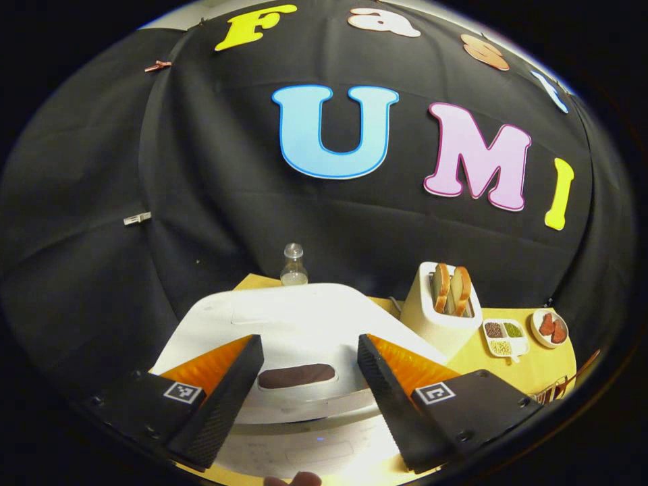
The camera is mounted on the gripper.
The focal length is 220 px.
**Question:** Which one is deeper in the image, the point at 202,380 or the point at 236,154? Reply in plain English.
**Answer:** The point at 236,154 is the farther one.

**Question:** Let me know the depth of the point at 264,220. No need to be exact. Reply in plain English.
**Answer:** It's 59 centimeters away.

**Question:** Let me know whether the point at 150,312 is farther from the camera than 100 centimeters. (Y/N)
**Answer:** N

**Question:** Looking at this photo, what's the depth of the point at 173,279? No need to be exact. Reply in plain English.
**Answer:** Maybe 69 centimeters.

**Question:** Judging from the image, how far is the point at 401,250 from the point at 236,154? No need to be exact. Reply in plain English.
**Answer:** I'd say 55 centimeters.

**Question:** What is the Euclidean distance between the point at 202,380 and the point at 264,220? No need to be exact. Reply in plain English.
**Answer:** Looks like 55 centimeters.

